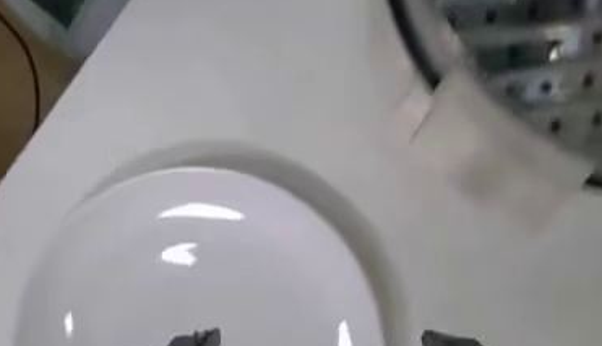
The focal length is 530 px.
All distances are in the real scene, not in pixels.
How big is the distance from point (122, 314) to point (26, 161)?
160 millimetres

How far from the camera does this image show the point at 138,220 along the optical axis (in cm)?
44.8

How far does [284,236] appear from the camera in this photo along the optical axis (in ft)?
1.463

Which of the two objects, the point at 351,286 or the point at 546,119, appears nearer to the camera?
the point at 546,119

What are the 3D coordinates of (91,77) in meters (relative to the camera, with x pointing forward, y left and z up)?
(0.473, 0.184, 0.083)

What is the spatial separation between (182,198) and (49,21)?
2.461ft

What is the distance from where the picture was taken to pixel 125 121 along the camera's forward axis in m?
0.469

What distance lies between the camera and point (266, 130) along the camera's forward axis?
0.464 metres

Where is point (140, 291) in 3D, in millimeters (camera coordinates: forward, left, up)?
(454, 140, -103)

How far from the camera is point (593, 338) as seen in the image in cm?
44.6

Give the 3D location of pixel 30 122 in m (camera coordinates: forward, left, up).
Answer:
(1.236, 0.629, 0.115)

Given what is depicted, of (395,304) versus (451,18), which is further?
(395,304)

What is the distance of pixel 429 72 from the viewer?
294 millimetres

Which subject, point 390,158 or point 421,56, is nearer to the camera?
point 421,56

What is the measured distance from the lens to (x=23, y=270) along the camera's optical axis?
1.524 ft

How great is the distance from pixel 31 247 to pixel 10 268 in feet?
0.089

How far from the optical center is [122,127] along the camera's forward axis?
46.9 centimetres

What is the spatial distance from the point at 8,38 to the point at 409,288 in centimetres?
117.2

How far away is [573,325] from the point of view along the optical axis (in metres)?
0.447

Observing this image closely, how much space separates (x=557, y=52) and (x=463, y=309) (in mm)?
231

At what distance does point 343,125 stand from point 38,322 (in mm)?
310
